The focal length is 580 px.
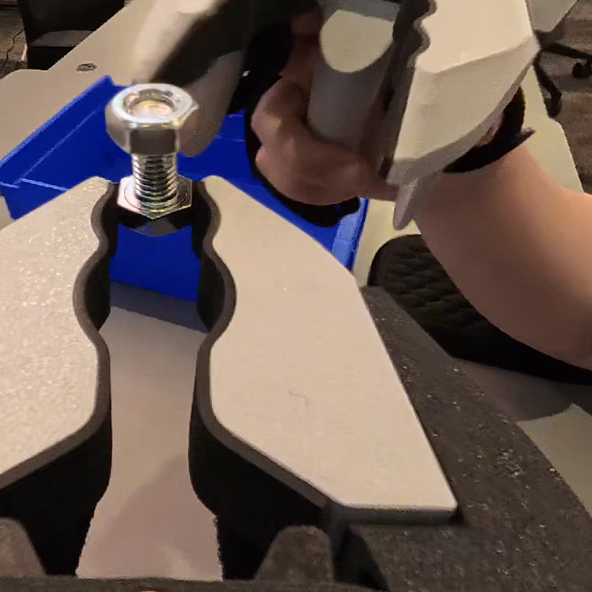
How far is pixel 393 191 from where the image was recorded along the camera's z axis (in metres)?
0.238

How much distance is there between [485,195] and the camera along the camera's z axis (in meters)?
0.335

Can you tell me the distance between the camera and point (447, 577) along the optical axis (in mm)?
67

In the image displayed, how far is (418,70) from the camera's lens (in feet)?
0.382

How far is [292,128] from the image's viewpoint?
0.693 ft

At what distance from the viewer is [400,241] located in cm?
54.2

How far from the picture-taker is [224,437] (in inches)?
2.87
